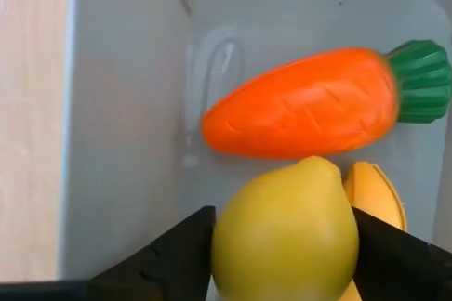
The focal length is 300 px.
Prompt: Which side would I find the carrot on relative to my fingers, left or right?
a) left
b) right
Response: b) right

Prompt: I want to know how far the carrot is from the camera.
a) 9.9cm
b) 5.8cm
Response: a) 9.9cm

